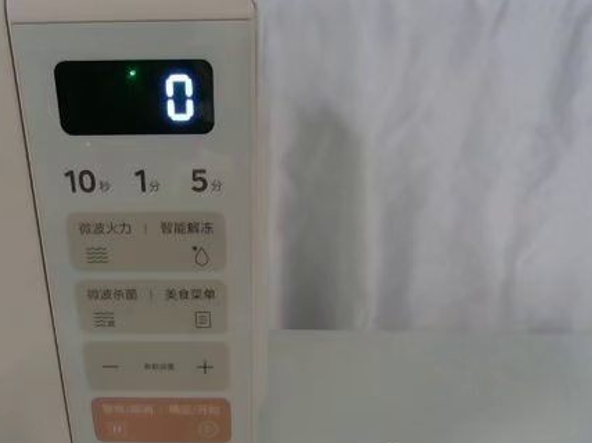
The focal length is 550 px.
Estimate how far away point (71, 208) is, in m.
0.197
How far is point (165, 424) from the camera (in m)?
0.232
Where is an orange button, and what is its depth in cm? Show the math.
Location: (161, 421)
Endpoints: (93, 420), (230, 420)
Size in pixels = 230 - 93 = 137 px
Actual size ≈ 5.8 cm
Distance = focal length · actual size / size in pixels = 550 · 5.8 / 137 = 23.3 cm
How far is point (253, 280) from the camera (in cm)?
20.7
